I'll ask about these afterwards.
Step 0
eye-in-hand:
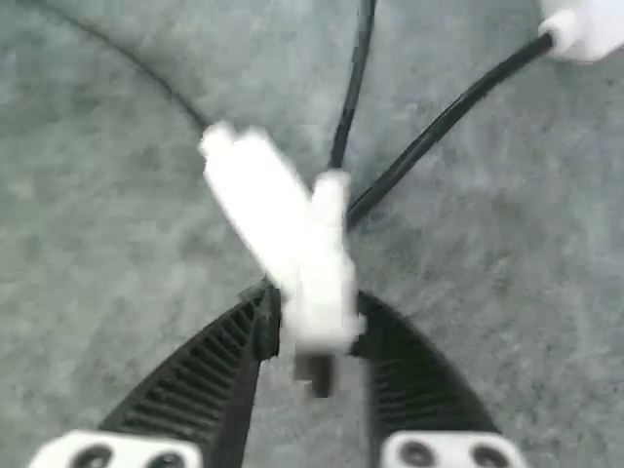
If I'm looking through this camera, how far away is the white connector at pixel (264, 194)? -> The camera is 11.4 cm from the white connector at pixel (264, 194).
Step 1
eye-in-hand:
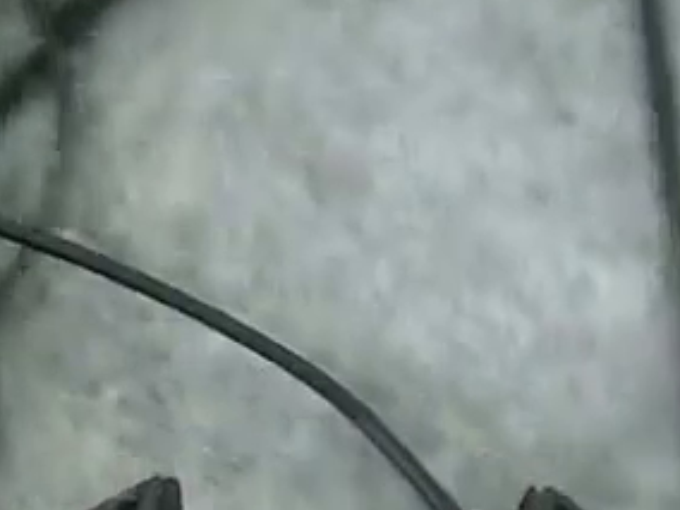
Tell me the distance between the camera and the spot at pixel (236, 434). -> Maybe 18.5 cm.
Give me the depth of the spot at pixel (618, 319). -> Depth: 19.5 cm.
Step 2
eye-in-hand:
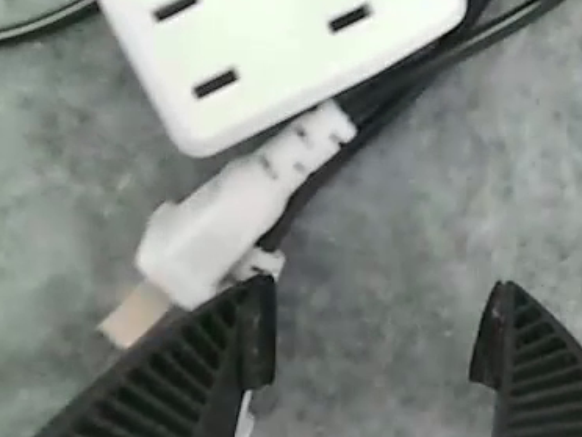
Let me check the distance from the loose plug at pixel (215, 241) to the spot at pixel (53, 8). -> Around 4.9 cm, point to point.
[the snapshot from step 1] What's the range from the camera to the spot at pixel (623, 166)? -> I'd say 20.1 cm.
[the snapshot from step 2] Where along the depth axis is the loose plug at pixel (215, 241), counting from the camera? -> Maybe 11.6 cm.
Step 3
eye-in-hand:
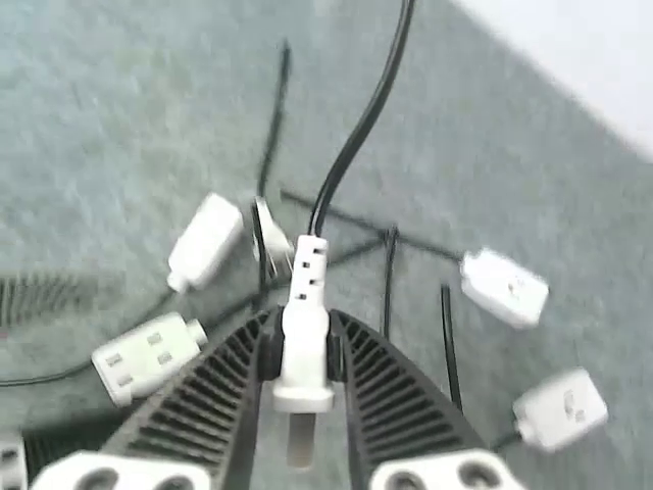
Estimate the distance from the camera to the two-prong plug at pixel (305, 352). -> 11.7 cm.
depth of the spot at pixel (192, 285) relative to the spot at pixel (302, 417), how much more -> The spot at pixel (192, 285) sits 16.4 cm further back.
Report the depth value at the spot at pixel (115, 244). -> That's 28.4 cm.
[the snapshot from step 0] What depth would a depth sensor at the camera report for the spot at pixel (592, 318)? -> 16.5 cm from the camera.
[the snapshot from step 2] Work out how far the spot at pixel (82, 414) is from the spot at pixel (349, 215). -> That's roughly 5.6 cm.
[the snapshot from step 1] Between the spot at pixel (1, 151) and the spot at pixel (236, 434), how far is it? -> It's about 6.6 cm.
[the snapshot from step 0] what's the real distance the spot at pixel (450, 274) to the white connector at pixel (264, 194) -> Somewhere around 7.7 cm.
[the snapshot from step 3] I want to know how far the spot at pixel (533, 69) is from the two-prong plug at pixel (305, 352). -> About 35.6 cm apart.
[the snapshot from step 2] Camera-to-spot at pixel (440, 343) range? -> 13.2 cm.
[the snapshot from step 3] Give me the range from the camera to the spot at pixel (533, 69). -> That's 38.0 cm.
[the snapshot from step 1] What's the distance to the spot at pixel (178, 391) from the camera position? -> Depth: 18.6 cm.
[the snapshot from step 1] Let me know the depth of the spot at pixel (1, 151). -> Approximately 19.2 cm.
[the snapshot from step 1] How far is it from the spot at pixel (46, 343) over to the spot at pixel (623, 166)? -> 10.8 cm
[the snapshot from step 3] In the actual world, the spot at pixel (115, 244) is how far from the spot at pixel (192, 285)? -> They're about 5.3 cm apart.
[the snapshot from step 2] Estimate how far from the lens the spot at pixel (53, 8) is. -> Depth: 12.3 cm.
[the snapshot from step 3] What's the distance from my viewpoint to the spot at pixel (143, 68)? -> 33.1 cm.
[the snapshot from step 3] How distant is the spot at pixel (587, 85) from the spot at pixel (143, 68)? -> roughly 33.5 cm
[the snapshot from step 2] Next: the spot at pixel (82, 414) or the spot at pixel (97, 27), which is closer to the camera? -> It's the spot at pixel (82, 414).
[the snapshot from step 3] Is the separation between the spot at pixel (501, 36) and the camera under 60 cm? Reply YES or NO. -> YES
